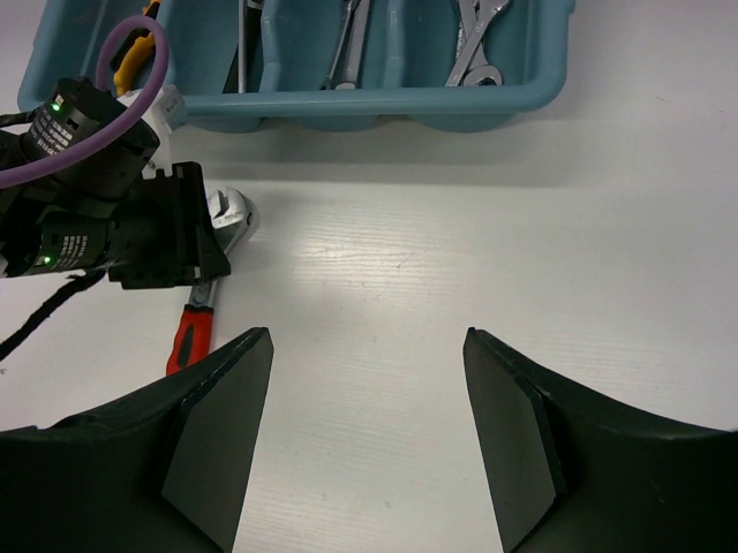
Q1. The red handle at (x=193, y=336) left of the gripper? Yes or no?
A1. Yes.

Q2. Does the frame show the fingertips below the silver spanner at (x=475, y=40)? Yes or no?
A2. Yes.

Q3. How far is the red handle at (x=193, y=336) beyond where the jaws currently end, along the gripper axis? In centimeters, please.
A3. About 15.0 cm.

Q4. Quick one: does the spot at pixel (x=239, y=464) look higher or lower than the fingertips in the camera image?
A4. Lower.

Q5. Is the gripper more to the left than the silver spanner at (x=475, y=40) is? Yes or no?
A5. Yes.

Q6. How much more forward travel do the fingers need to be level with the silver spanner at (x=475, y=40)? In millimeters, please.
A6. About 357 mm.

